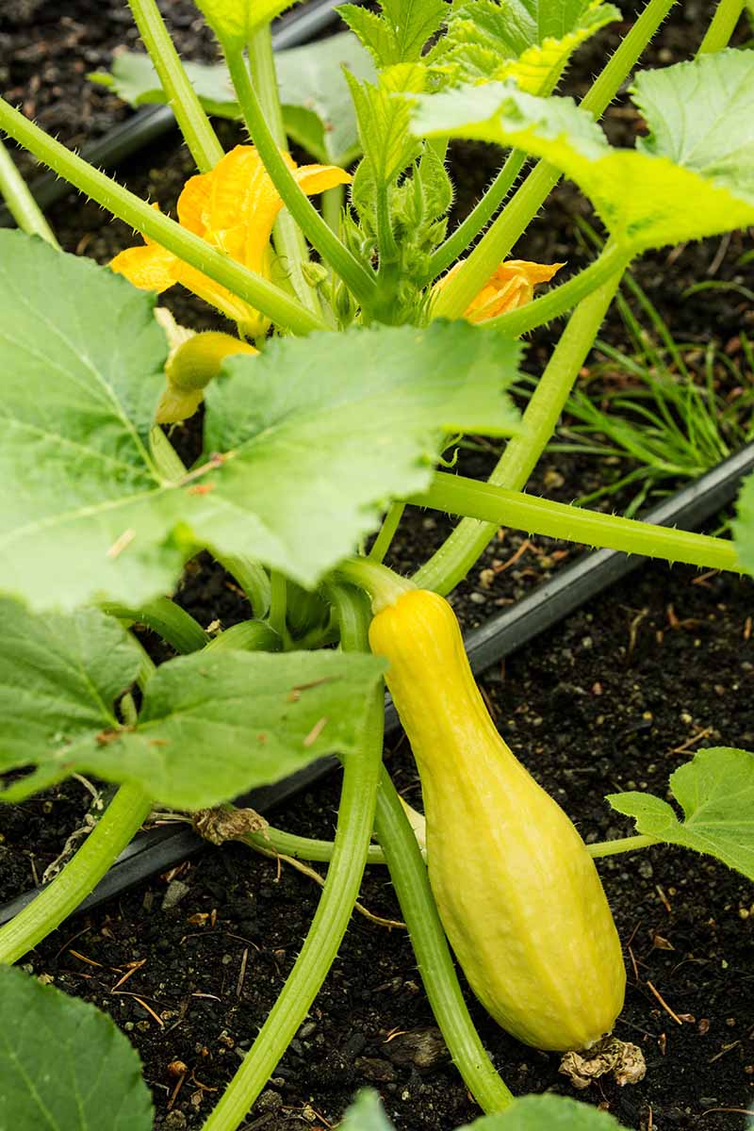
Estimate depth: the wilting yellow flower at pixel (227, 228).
approx. 93.1 centimetres

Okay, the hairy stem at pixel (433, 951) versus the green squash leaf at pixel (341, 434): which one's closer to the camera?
the green squash leaf

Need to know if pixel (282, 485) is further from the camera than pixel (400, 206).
no

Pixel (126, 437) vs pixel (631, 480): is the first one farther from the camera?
no

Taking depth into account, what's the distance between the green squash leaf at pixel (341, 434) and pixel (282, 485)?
approx. 3.2 centimetres

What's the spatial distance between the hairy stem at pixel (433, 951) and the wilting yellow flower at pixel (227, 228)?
approx. 33.9 centimetres

